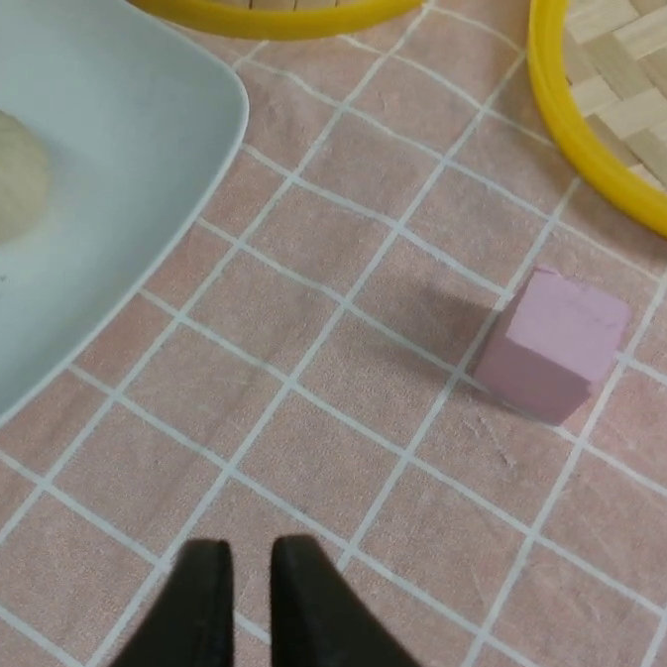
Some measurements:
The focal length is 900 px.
Q: With the gripper opened to 6 centimetres, will the small pink cube fit between the fingers?
A: Yes.
Q: Need depth of the small pink cube from the camera. Roughly is fine. Say it as you would aloud.
A: Thirty centimetres.
